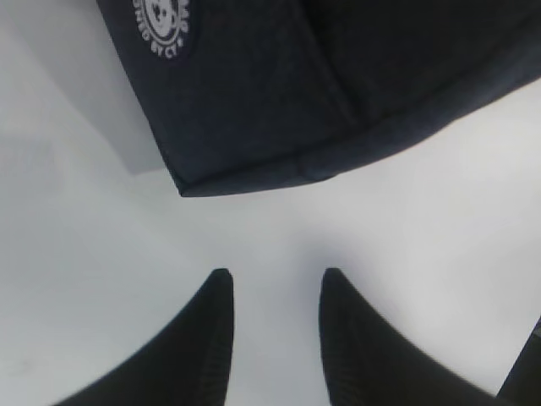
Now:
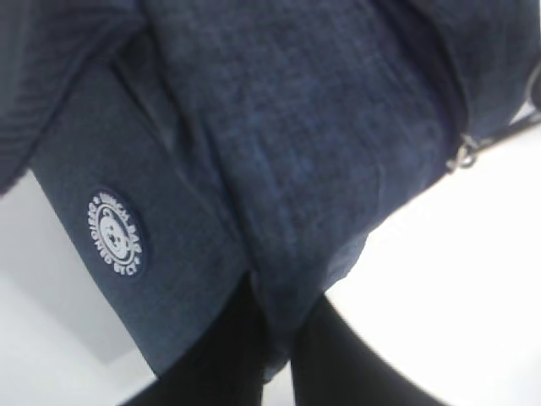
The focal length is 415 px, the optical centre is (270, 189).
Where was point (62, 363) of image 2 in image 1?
[121, 185]
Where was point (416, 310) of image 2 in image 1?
[466, 182]
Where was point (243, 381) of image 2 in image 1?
on the gripper
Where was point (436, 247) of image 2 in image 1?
[499, 122]
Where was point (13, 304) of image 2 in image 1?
[71, 121]
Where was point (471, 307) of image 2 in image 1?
[521, 186]
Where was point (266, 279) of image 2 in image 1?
on the gripper
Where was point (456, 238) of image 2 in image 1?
[521, 116]
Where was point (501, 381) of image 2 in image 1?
[534, 258]
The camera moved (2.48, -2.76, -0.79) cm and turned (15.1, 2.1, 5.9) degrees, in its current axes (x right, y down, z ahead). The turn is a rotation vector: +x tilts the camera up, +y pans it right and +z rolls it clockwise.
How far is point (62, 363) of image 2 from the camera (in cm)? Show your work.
Match in image 1: (121, 185)
Lens distortion: small
With the camera's turn undone = (121, 185) rotated by (-15.1, -2.1, -5.9) degrees = (104, 315)
Disparity in y = 315 - 363 = -48 px
Pixels from centre = 315 - 189 = 126 px
Depth = (focal length * move down - pixels from centre * move ahead) / disparity = (415 * (-2.76) - 126 * (-0.79)) / (-48) = (-1145.4 - (-99.54)) / (-48) = -1045.86 / (-48) = 21.8 cm
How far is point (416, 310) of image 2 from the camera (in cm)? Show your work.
Match in image 1: (466, 182)
Lens distortion: small
With the camera's turn undone = (466, 182) rotated by (-15.1, -2.1, -5.9) degrees = (456, 273)
Disparity in x = 456 - 416 = 40 px
Pixels from centre = 456 - 270 = 186 px
Depth = (focal length * move right - pixels from centre * move ahead) / disparity = (415 * 2.48 - 186 * (-0.79)) / 40 = (1029.2 - (-146.94)) / 40 = 1176.14 / 40 = 29.4 cm
